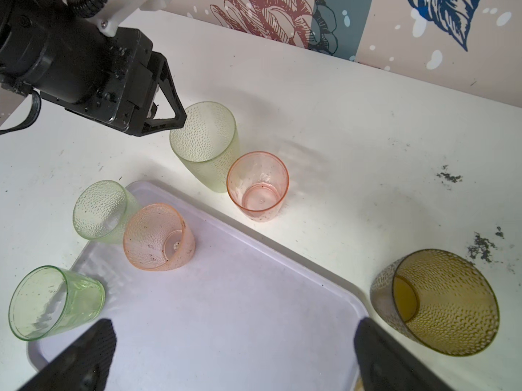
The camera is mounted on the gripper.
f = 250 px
<question>Which direction, left or right, would you tug the smooth green tumbler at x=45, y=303 to get it nearer the middle of the image?
(A) left (B) right</question>
<answer>B</answer>
<question>To group a napkin with the smooth green tumbler, which side of the photo, left or right, should it be placed on?
(A) right (B) left</question>
<answer>B</answer>
